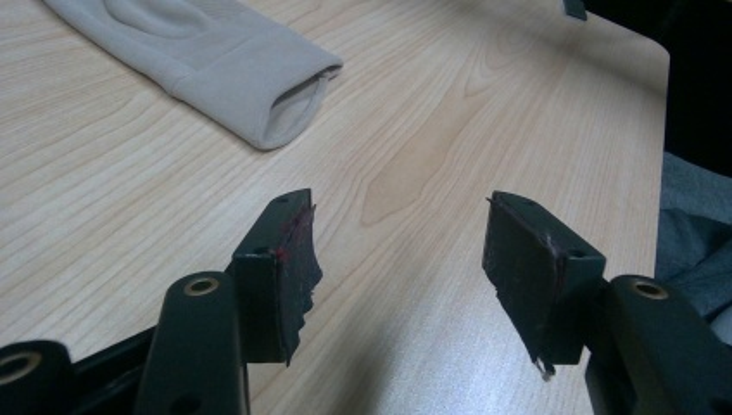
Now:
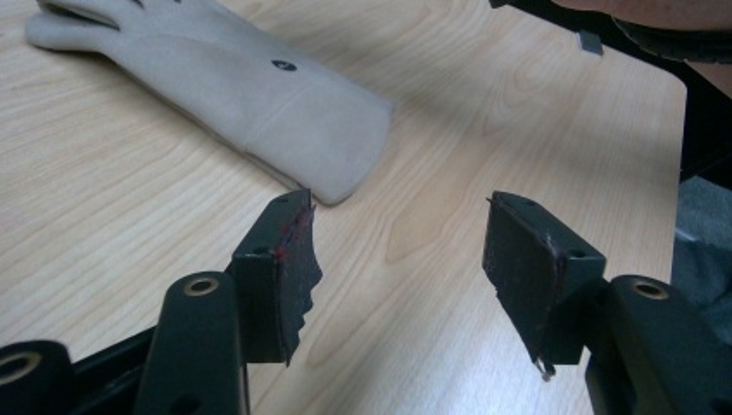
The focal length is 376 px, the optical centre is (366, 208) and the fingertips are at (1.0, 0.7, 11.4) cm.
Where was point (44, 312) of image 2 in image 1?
out of view
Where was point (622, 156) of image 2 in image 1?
[606, 120]
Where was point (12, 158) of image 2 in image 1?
out of view
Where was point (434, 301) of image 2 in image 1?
[413, 266]
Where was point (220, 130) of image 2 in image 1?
[171, 89]
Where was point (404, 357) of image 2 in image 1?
[381, 324]
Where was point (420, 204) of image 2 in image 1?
[398, 166]
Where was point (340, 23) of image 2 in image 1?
out of view
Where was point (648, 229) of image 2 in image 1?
[634, 191]
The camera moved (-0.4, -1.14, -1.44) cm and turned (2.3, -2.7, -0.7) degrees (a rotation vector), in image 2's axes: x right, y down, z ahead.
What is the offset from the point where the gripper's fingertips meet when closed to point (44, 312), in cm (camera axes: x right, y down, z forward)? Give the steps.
Same point in image 1: out of view, so can't triangulate
Depth ≈ 13.9 cm
Right of the camera = (x - centre x) × depth / focal length = (44 - 366) × 13.9 / 376 = -11.9 cm
Down from the camera = (y - centre y) × depth / focal length = (312 - 208) × 13.9 / 376 = 3.8 cm
Offset = (right, down, depth) - fingertips = (-11.9, 3.8, 13.9) - (1.0, 0.7, 11.4) = (-12.9, 3.1, 2.5) cm
Between the fingers? no
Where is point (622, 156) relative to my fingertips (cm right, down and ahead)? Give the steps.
Same point in image 1: (606, 120)
Lens distortion: small
Without the rotation = (606, 120) rotated by (-2.3, 2.7, 0.7) degrees = (631, 136)
Parallax in y = 136 - 156 = -20 px
Pixels from centre = 136 - 208 = -72 px
Depth = (focal length × move down - pixels from centre × move ahead) / parallax = (376 × (-1.14) - (-72) × (-1.44)) / (-20) = (-428.64 - 103.68) / (-20) = -532.32 / (-20) = 26.6 cm
Right of the camera ≈ 18.3 cm
Down from the camera ≈ -3.7 cm
Offset = (right, down, depth) - fingertips = (18.3, -3.7, 26.6) - (1.0, 0.7, 11.4) = (17.3, -4.4, 15.2) cm
Between the fingers? no
